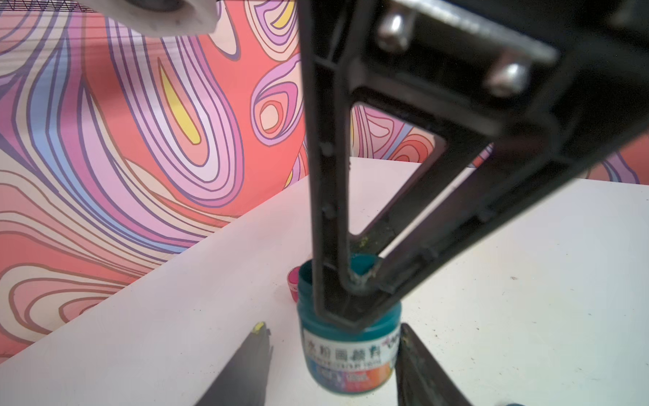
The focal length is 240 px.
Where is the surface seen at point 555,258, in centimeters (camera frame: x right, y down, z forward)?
(30.5, 6.8, 31.7)

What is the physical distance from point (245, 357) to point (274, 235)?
0.412m

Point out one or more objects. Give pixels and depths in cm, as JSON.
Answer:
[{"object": "open teal paint jar", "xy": [351, 361], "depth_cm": 7.7}]

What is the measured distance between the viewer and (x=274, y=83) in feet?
2.036

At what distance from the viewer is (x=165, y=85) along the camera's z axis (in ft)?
1.473

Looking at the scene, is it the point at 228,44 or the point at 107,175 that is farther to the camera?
the point at 228,44

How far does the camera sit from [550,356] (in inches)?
8.93

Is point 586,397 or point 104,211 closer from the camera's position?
point 586,397

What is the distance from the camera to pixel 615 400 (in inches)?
7.62

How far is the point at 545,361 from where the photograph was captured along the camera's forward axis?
22.4 centimetres

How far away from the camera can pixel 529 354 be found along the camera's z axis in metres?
0.231

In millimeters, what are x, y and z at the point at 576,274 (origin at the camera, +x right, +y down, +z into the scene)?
(307, 81, 291)

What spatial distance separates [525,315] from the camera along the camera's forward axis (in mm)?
263

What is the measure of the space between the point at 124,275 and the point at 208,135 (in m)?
0.286

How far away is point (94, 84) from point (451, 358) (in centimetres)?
59.4

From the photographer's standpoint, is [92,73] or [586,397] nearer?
[586,397]

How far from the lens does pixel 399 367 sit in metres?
0.094

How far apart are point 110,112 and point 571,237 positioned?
724 millimetres
